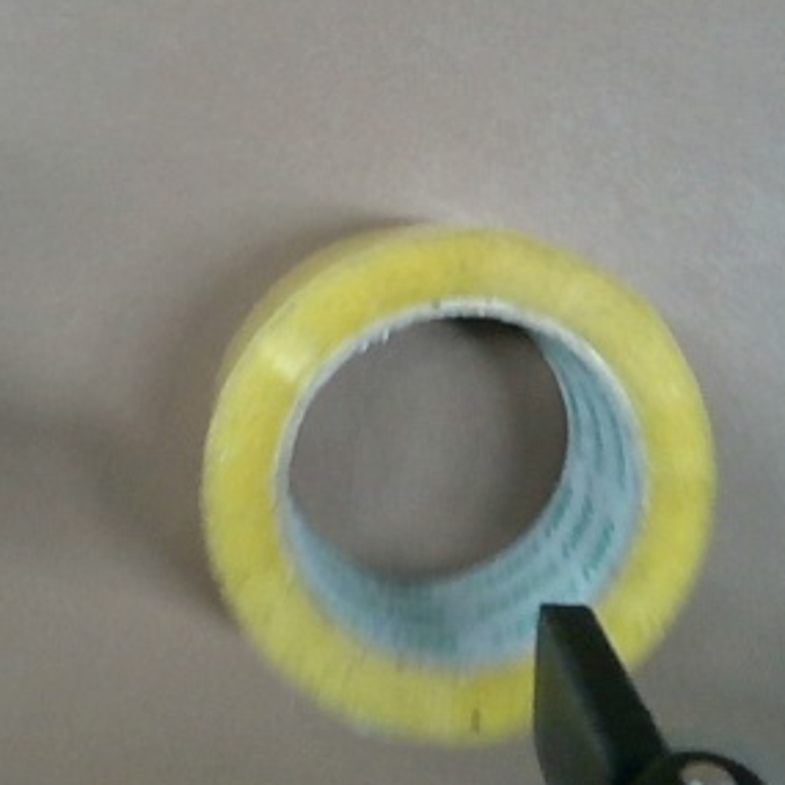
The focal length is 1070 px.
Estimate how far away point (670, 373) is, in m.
0.220
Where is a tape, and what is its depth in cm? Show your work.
Position in the image: (411, 656)
Endpoints: (204, 466), (712, 505)
Span in pixels = sqrt((712 - 204)**2 + (505 - 466)**2) = 509 px
Real span ~ 10.5 cm
Depth = focal length * real span / span in pixels = 1070 * 10.5 / 509 = 22.1 cm
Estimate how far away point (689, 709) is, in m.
0.278
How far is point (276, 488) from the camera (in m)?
0.219
